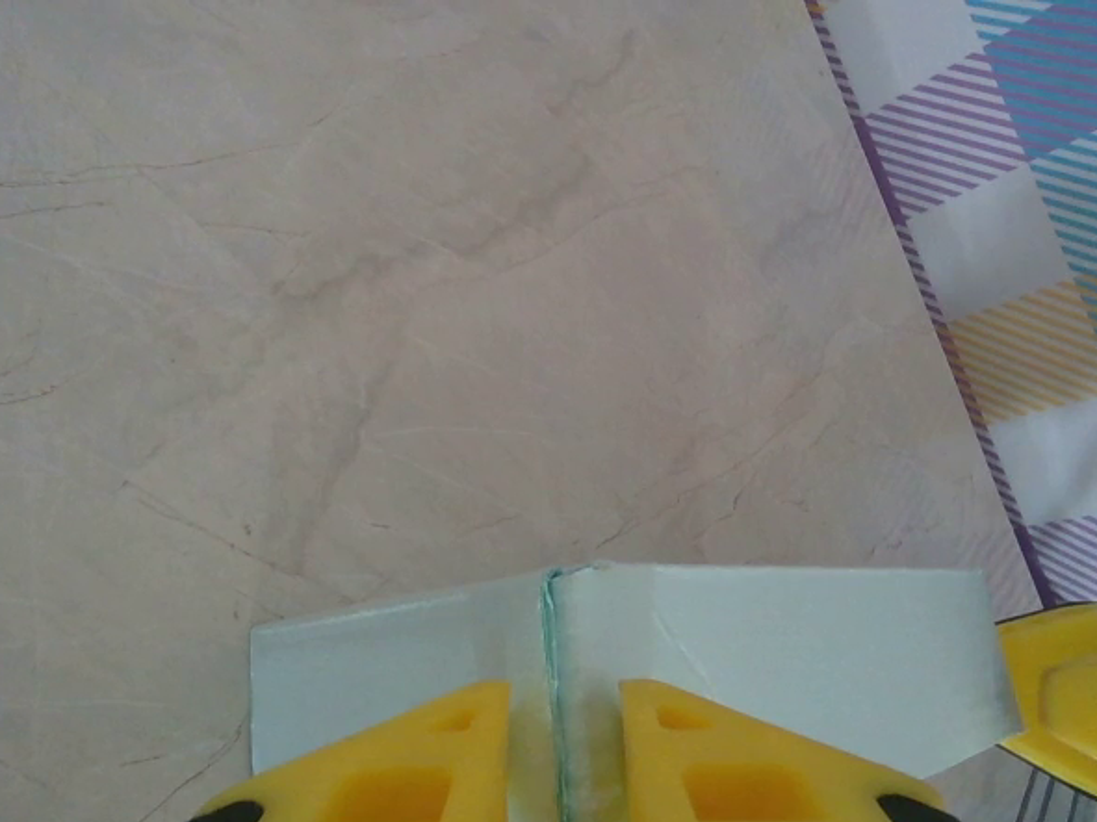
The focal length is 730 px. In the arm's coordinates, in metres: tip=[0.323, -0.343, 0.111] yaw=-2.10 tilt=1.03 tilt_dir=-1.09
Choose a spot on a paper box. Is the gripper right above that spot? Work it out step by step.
Paper box: pixel (791, 652)
Where the gripper would land: (563, 723)
Gap right in the picture ≈ 0.048 m
Gap up in the picture ≈ 0.011 m
Picture right, in the arm's axes = (cos(yaw), sin(yaw)) = (cos(-2.10), sin(-2.10)) = (-0.505, -0.863)
Picture up, in the arm's axes = (-sin(yaw), cos(yaw)) = (0.863, -0.505)
Move = gap right × picture right + gap up × picture up = 0.048 × (-0.505, -0.863) + 0.011 × (0.863, -0.505) = (-0.015, -0.047) m
Target = tip + move = (0.323, -0.343) + (-0.015, -0.047) = (0.308, -0.390) m
Length of the move = √((-0.015)² + (-0.047)²) = 0.049 m
Lined up (within 0.02 m)? 0.049 ≥ 0.02, so no
